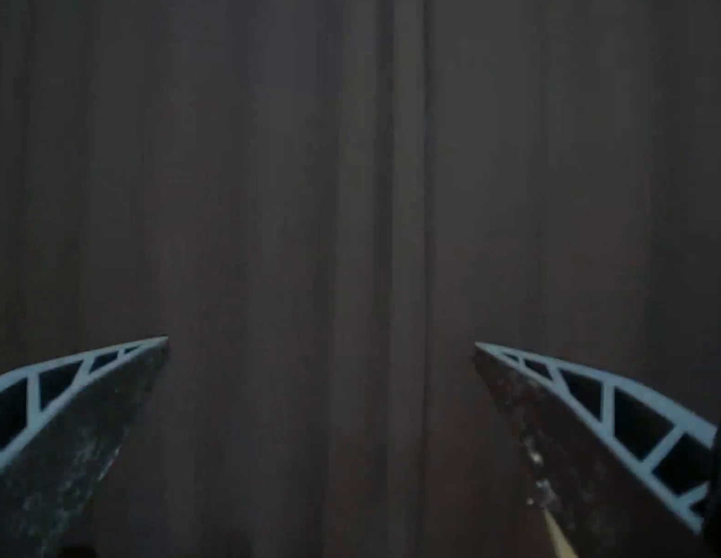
**Please tell me the depth of the spot at pixel (268, 240) as seen from the camera.**
Approximately 0.903 meters

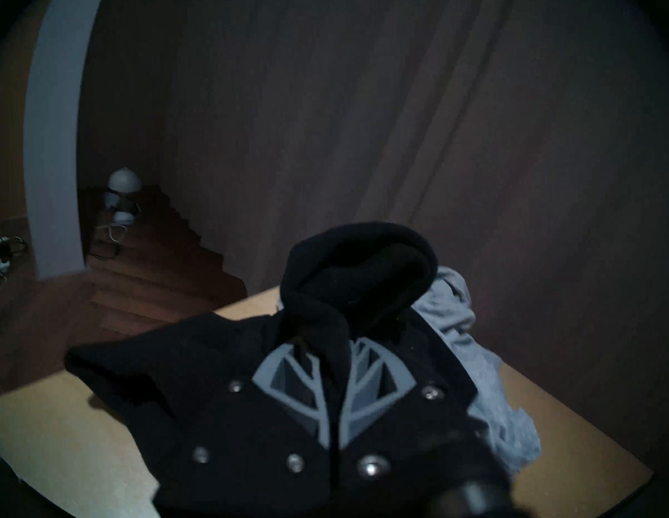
**Please tell me the depth of the spot at pixel (413, 173) as seen from the camera.**
Approximately 0.763 meters

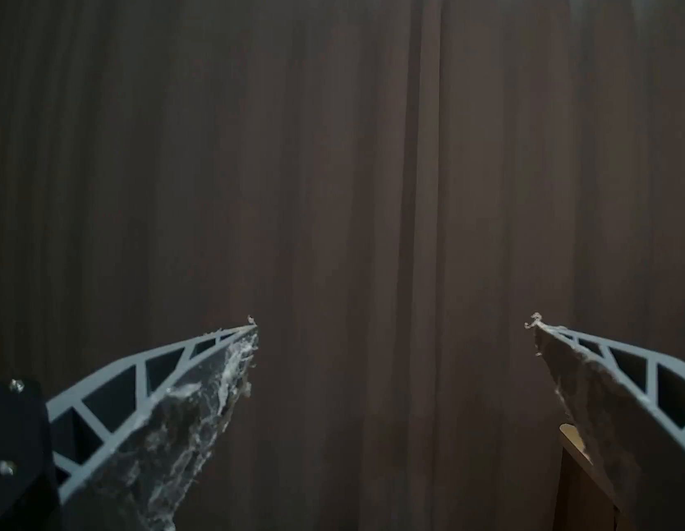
**Please tell me the depth of the spot at pixel (258, 358) as seen from the camera.**
Approximately 1.127 meters

